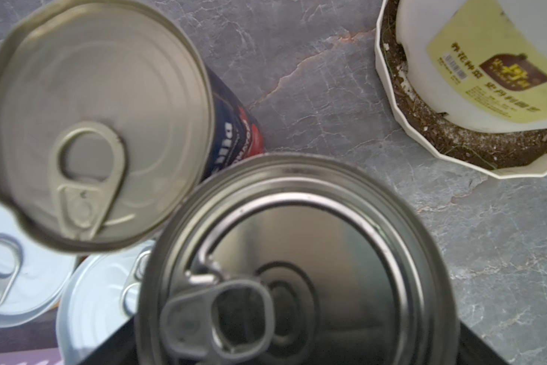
From the image, the width of the dull gold pull-tab lid at pixel (82, 200) is estimated at 2.2 centimeters.
Relative to the camera, the dull gold pull-tab lid at pixel (82, 200) sits at a depth of 7.5 centimeters.
